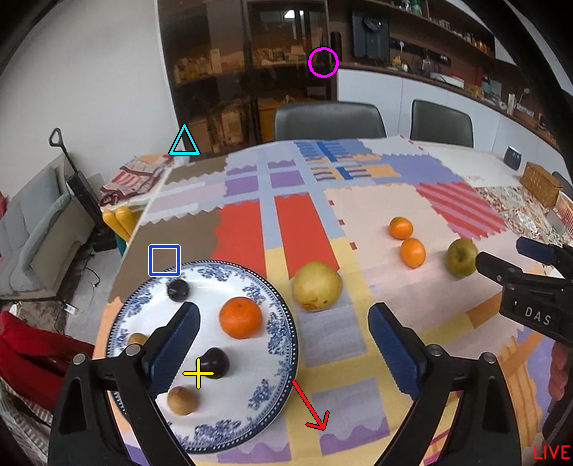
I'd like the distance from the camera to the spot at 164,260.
11.1 inches
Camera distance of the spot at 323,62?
32.7 inches
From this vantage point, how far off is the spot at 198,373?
6.7 inches
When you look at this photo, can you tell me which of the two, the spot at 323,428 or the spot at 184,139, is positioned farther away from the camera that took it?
the spot at 184,139
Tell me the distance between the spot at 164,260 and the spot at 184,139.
40.0 inches
